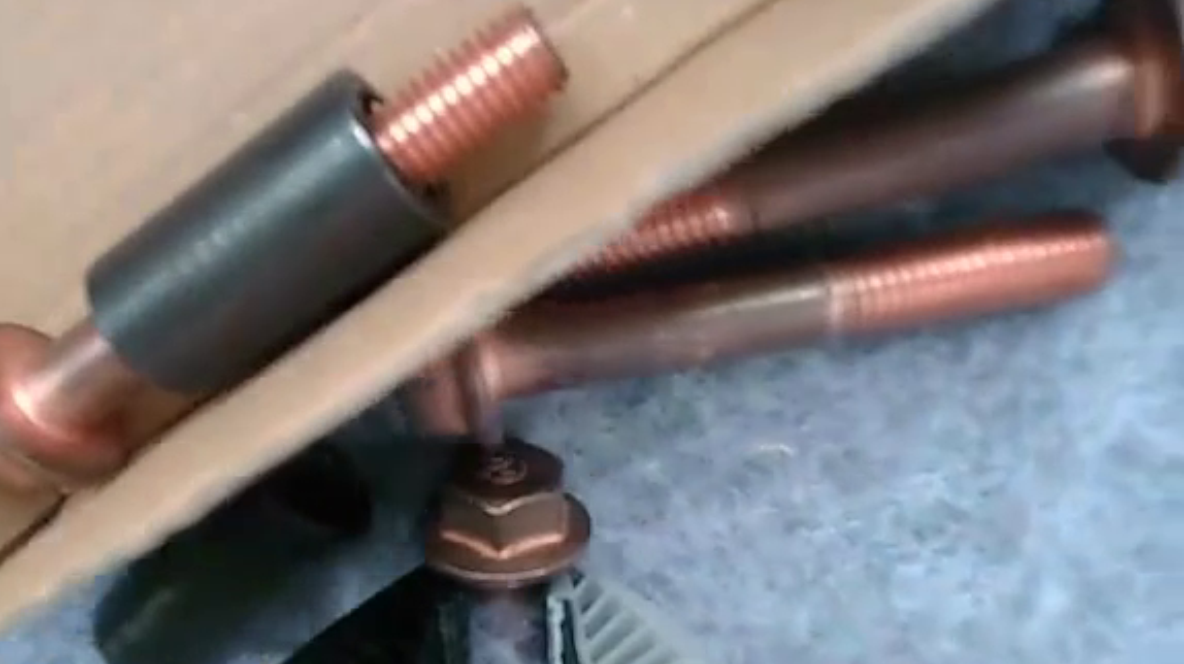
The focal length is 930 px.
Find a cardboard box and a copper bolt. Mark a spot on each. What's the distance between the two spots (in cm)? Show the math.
Cardboard box: at (133, 97), depth ≈ 10.3 cm
Copper bolt: at (1048, 258), depth ≈ 10.1 cm
Difference in the image plane ≈ 10.1 cm
Depth difference = 10.3 - 10.1 = 0.2 cm
Distance = √(difference in the image plane² + depth difference²) = √(10.1² + 0.2²) = 10.1 cm
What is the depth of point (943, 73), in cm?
9.8
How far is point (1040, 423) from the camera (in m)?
0.11
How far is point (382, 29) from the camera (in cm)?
9.9
